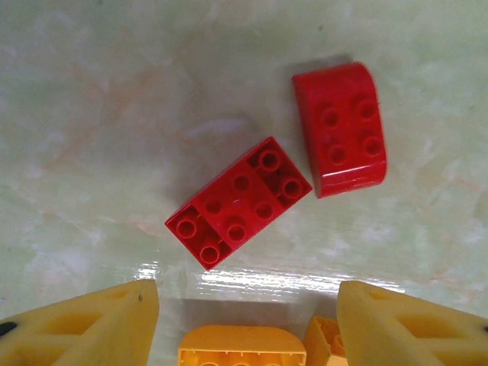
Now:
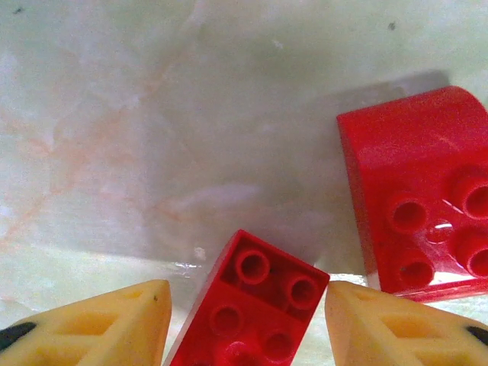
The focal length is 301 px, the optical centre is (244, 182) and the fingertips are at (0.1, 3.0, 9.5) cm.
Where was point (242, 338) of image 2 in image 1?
[246, 198]
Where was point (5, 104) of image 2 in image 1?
[78, 60]
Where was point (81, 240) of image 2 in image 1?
[118, 160]
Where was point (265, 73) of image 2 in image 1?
[250, 49]
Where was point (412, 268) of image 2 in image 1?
[336, 154]
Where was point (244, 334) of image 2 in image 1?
[248, 196]
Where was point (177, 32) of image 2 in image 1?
[199, 22]
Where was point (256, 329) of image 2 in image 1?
[256, 196]
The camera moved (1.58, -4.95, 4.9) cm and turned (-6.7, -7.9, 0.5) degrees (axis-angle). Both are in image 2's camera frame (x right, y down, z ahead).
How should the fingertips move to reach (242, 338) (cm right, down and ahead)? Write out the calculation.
Same point in image 1: (246, 198)
Lens distortion: small
With the camera's turn undone = (246, 198) rotated by (6.7, 7.9, -0.5) degrees = (288, 162)
Parallax in y = 162 - 338 = -176 px
Pixels from centre = 162 - 182 = -20 px
Depth = (focal length * move down - pixels from centre * move ahead) / parallax = (301 * (-4.95) - (-20) * 4.9) / (-176) = (-1489.95 - (-98)) / (-176) = -1391.95 / (-176) = 7.9 cm
Right of the camera = (x - centre x) * depth / focal length = (242 - 244) * 7.9 / 301 = -0.1 cm
Down from the camera = (y - centre y) * depth / focal length = (338 - 182) * 7.9 / 301 = 4.1 cm
From the fingertips = (right, down, depth) - fingertips = (-0.1, 4.1, 7.9) - (0.1, 3.0, 9.5) = (-0.2, 1.1, -1.6) cm
Would closing now pinch that exact spot? yes
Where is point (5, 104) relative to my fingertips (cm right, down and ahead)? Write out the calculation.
Same point in image 1: (78, 60)
Lens distortion: small
With the camera's turn undone = (78, 60) rotated by (6.7, 7.9, -0.5) degrees = (120, 28)
Parallax in x = 120 - 5 = 115 px
Pixels from centre = 120 - 244 = -124 px
Depth = (focal length * move right - pixels from centre * move ahead) / parallax = (301 * 1.58 - (-124) * 4.9) / 115 = (475.58 - (-607.6)) / 115 = 1083.18 / 115 = 9.4 cm
Right of the camera = (x - centre x) * depth / focal length = (5 - 244) * 9.4 / 301 = -7.5 cm
Down from the camera = (y - centre y) * depth / focal length = (104 - 182) * 9.4 / 301 = -2.4 cm
From the fingertips = (right, down, depth) - fingertips = (-7.5, -2.4, 9.4) - (0.1, 3.0, 9.5) = (-7.6, -5.4, -0.1) cm
Would closing now pinch that exact spot? no
